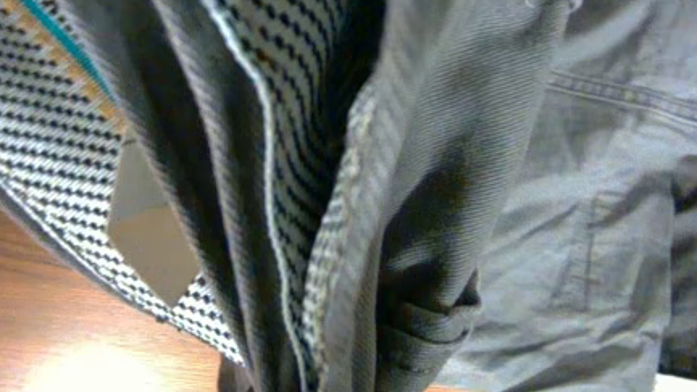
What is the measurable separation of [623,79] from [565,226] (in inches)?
3.63

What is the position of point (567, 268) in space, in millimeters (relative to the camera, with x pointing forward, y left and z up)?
(326, -134, -45)

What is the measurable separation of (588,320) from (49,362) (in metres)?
0.380

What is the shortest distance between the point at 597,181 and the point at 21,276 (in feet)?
1.313

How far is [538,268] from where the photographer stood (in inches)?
12.87

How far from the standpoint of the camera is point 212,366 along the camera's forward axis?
37.8 centimetres

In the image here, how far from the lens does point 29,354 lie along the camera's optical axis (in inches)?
15.10

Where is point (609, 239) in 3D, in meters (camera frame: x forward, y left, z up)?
(0.323, -0.158, -0.027)

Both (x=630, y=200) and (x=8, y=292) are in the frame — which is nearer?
(x=630, y=200)

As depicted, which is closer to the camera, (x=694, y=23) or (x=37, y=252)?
(x=694, y=23)

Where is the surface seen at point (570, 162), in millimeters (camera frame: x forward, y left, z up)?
(314, -131, 20)

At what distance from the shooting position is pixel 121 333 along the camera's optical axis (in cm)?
37.7

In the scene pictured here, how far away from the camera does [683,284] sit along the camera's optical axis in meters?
0.326

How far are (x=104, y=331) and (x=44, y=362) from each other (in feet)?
0.183

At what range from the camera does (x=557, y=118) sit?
0.313m

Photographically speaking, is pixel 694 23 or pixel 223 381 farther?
pixel 223 381

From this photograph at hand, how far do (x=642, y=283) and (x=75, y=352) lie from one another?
39.3 cm

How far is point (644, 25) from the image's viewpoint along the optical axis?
309 mm

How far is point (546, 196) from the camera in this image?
0.317 metres

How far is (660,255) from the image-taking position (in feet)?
1.059
